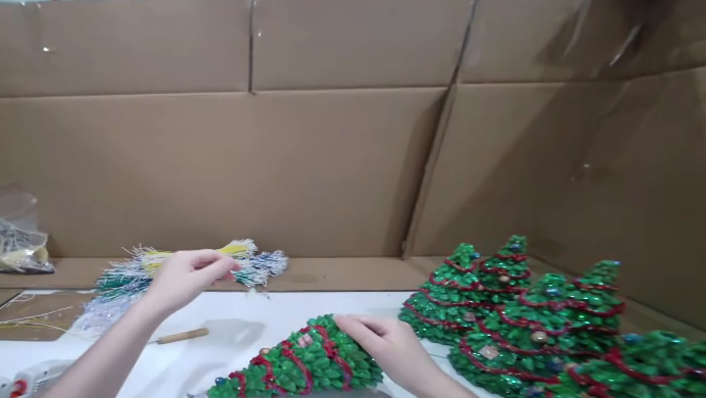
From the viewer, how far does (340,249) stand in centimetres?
74.8

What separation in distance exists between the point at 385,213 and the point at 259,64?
0.45 m

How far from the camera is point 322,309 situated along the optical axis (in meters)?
0.51

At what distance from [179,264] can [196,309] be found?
22.3 cm

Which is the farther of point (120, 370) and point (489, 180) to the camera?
point (489, 180)

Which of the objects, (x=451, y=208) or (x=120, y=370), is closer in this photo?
(x=120, y=370)

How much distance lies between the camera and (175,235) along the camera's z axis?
613mm

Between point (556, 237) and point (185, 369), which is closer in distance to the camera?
point (185, 369)

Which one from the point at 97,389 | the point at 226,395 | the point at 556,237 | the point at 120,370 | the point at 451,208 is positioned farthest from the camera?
the point at 556,237

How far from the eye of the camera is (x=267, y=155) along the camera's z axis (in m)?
0.64

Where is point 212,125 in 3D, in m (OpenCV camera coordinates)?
(-0.257, -0.191, 0.595)

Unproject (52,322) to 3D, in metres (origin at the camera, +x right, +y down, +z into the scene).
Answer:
(-0.420, 0.232, 0.319)

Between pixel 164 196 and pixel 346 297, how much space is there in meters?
0.44

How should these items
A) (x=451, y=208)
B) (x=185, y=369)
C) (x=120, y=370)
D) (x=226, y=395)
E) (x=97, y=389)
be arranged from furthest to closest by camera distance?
(x=451, y=208)
(x=185, y=369)
(x=226, y=395)
(x=120, y=370)
(x=97, y=389)

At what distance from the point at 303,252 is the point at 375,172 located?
0.857 feet

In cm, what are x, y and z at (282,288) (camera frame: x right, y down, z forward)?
(-11.6, 21.1, 55.5)

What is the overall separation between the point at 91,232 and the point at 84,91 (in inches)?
14.45

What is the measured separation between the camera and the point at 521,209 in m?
0.82

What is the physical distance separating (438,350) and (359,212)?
0.38 meters

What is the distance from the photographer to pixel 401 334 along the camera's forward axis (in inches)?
12.49

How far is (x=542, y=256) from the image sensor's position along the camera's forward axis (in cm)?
87.2

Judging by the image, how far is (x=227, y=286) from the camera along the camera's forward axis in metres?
0.54

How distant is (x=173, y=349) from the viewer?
1.080 feet
